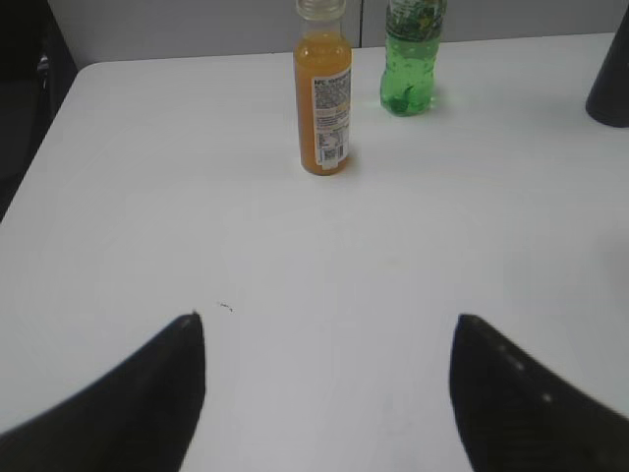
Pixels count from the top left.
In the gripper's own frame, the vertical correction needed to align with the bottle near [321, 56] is 6.0 cm up.
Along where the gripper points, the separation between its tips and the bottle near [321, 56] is 33.3 cm.
